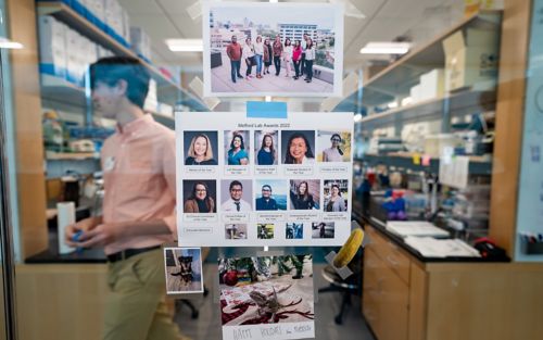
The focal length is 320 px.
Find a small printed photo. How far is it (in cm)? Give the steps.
Pixel: (266, 290)
Opposite edges: (221, 291), (313, 290)
Apparent span = sqrt((313 - 221)**2 + (291 - 290)**2) = 92 px
Actual span ~ 15.8 cm
Depth = focal length * actual span / apparent span = 320 * 15.8 / 92 = 55.0 cm
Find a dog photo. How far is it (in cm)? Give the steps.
Pixel: (184, 271)
Opposite edges: (180, 248), (186, 292)
Apparent span = sqrt((186 - 180)**2 + (292 - 248)**2) = 44 px
Actual span ~ 7.6 cm
Depth = focal length * actual span / apparent span = 320 * 7.6 / 44 = 55.3 cm
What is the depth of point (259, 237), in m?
0.539
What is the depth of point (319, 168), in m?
0.529
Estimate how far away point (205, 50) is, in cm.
52.1
